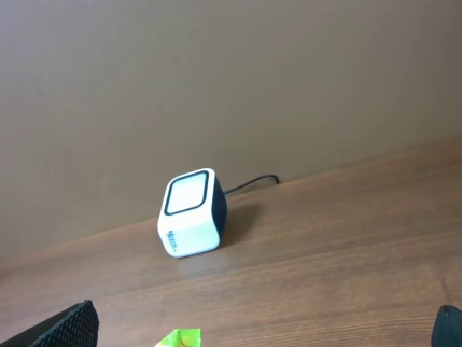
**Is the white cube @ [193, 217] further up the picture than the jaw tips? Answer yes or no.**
Yes.

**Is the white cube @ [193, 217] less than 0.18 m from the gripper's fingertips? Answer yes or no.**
No.

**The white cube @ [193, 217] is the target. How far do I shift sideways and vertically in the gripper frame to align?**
0.106 m left, 0.170 m down.

